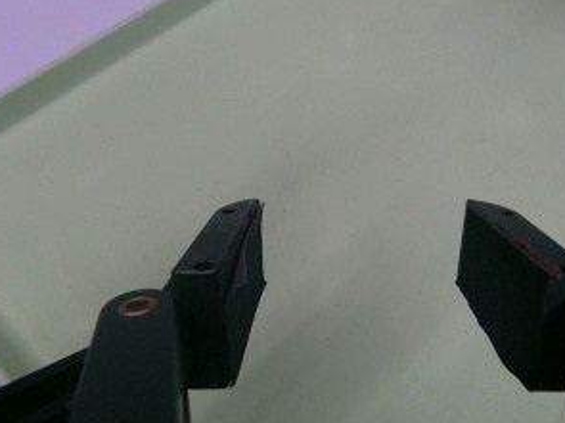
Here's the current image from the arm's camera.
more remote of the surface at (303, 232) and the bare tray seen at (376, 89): The bare tray seen at (376, 89).
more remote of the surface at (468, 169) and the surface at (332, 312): The surface at (468, 169).
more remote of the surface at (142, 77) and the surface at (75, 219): The surface at (142, 77).
